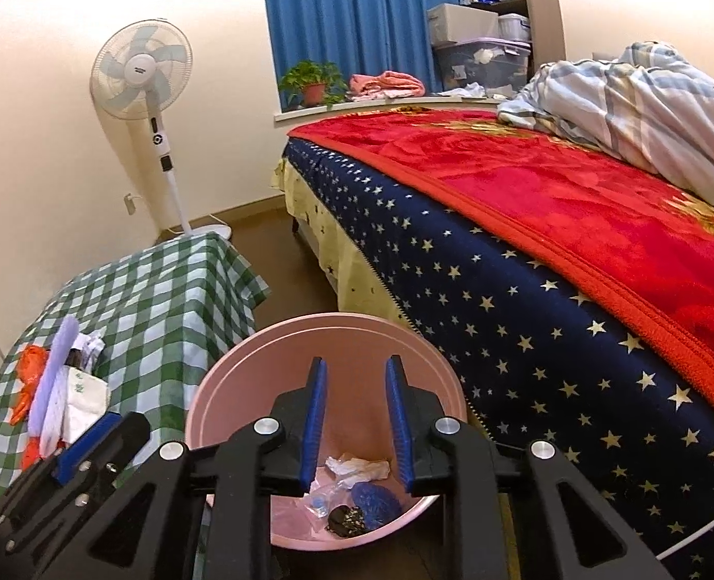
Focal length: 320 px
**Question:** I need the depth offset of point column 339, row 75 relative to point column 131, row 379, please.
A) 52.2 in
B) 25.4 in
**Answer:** A

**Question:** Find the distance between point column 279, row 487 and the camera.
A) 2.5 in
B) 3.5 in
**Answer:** A

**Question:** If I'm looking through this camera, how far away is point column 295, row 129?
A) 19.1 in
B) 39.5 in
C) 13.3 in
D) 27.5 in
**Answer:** B

